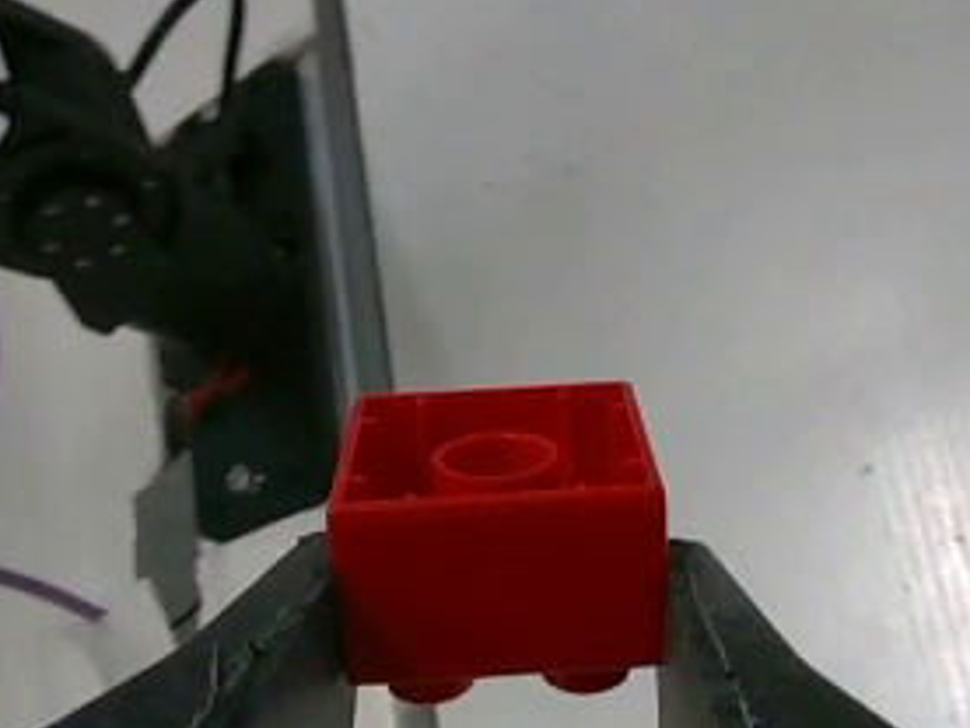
(1) What width must the gripper clear to close on the red lego at <495, 512>? Answer in cm. Just the number.
Solution: 3.1
(2) How far does the red lego at <495, 512> lie from the point of view of this shot? Answer in cm. Just the number.
Solution: 12.9
